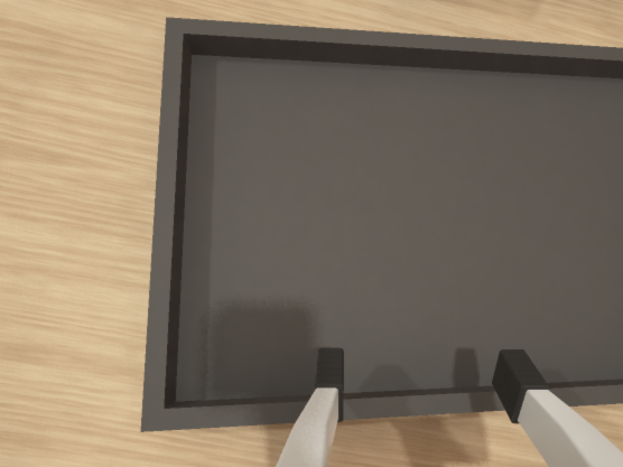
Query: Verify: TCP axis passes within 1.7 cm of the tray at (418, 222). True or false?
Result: False.
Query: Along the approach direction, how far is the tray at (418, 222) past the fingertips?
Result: 5.9 cm.
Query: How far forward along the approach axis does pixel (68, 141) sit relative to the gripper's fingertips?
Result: 6.6 cm.
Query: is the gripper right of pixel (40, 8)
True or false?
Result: True.
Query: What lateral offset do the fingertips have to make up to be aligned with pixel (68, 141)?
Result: Left by 15.2 cm.
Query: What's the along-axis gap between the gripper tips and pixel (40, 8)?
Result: 10.3 cm.
